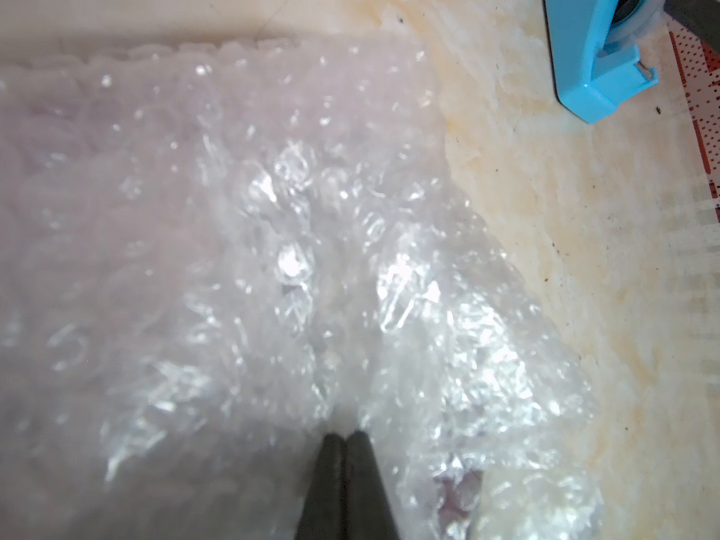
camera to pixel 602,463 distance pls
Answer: 21.0 centimetres
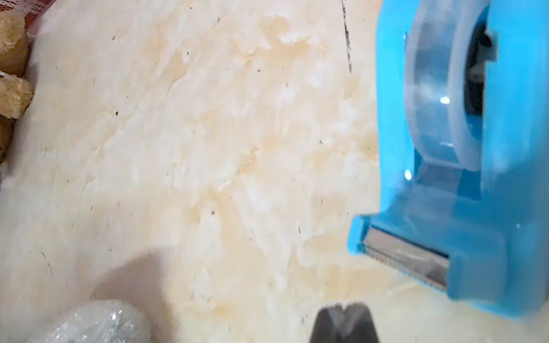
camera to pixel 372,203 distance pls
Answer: 16.5 centimetres
